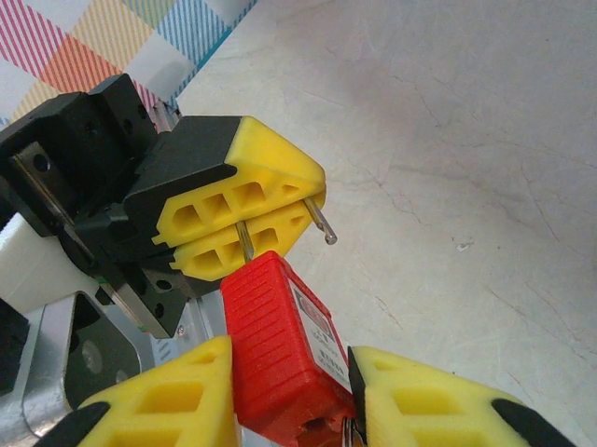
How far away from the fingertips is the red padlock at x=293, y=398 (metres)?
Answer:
0.02m
